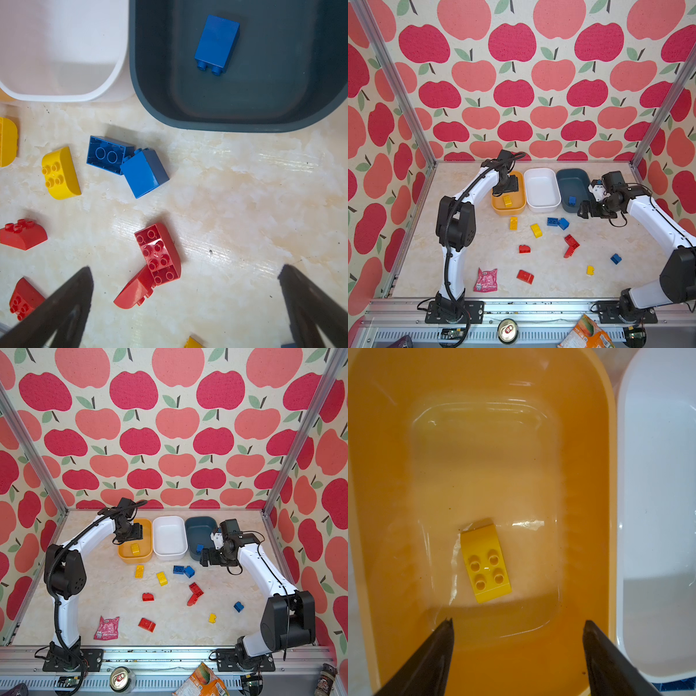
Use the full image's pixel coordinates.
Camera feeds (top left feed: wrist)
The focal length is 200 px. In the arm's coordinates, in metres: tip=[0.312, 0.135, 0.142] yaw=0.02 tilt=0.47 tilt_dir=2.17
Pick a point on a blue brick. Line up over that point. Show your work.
Blue brick: at (217, 45)
Spot straight below the gripper: (214, 204)
Gap right in the picture ≈ 0.005 m
Gap up in the picture ≈ 0.149 m
Picture right, in the arm's axes = (cos(yaw), sin(yaw)) = (cos(0.02), sin(0.02)) = (1.000, 0.020)
Picture up, in the arm's axes = (-sin(yaw), cos(yaw)) = (-0.020, 1.000)
Move = gap right × picture right + gap up × picture up = 0.005 × (1.000, 0.020) + 0.149 × (-0.020, 1.000) = (0.002, 0.149) m
Target = tip + move = (0.312, 0.135) + (0.002, 0.149) = (0.314, 0.284) m
Length of the move = √(0.002² + 0.149²) = 0.149 m
Lined up already (within 0.02 m)? 0.149 ≥ 0.02, so no
